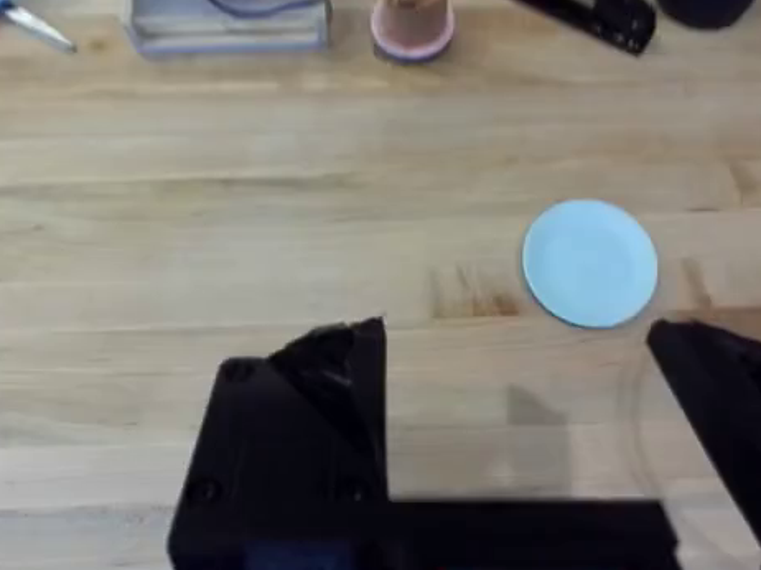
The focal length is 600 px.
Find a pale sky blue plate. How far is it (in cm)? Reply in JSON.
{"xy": [590, 262], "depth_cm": 51.5}
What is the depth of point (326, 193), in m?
0.537
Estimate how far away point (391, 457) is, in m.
0.473
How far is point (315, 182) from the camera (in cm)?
54.0
